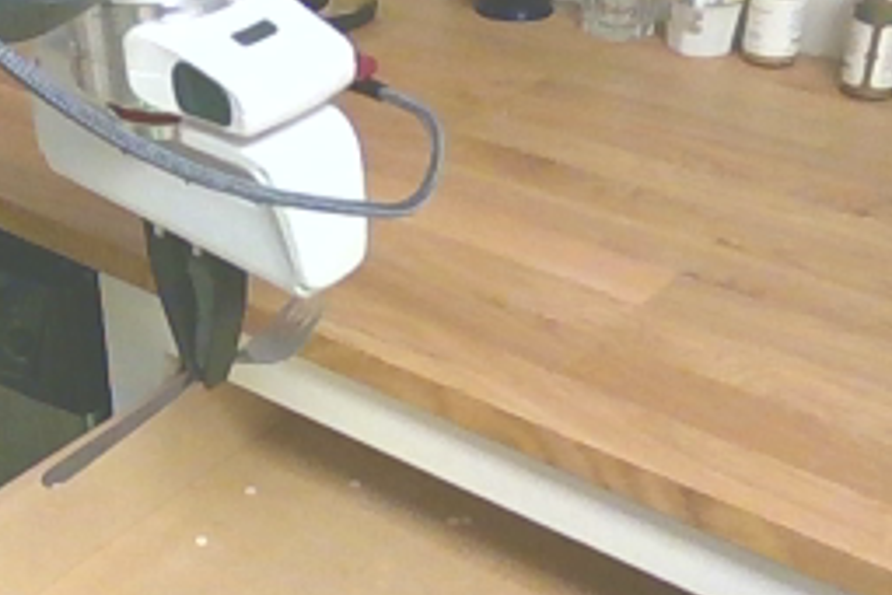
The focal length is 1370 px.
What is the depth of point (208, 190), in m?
0.61
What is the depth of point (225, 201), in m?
0.60
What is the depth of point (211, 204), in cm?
61.0
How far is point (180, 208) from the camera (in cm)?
63.0
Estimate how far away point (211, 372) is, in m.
0.70
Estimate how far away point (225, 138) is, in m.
0.56
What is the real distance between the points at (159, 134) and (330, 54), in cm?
9.8
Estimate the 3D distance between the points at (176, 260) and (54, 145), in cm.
8.8
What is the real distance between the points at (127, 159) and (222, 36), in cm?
10.5
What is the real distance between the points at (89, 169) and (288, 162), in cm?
15.4
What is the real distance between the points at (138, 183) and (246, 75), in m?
0.12
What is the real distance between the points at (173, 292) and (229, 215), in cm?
9.1
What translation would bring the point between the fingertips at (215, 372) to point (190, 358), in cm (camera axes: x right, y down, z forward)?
-1.2, -0.7, -1.1
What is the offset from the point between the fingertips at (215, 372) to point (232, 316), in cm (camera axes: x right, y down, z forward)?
1.0, -2.9, -2.9
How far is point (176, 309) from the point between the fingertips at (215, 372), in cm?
4.4
